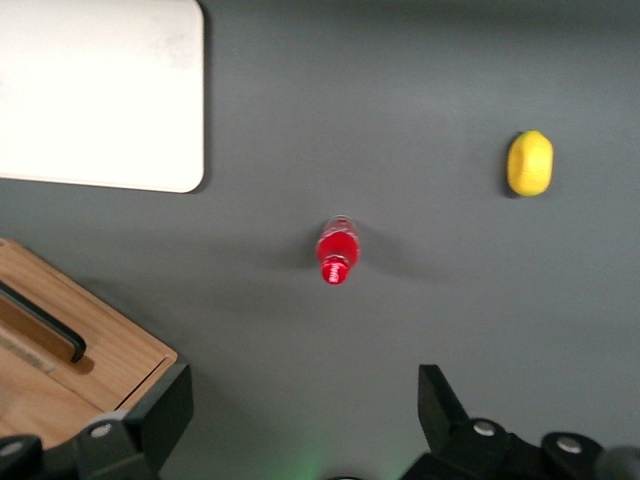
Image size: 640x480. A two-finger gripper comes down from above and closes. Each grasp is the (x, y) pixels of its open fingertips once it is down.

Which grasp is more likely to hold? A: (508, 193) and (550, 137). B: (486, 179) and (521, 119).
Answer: A

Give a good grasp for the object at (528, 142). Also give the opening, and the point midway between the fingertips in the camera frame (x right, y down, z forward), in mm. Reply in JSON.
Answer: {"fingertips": [[501, 148], [553, 181]], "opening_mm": 86, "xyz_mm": [274, -102, 518]}

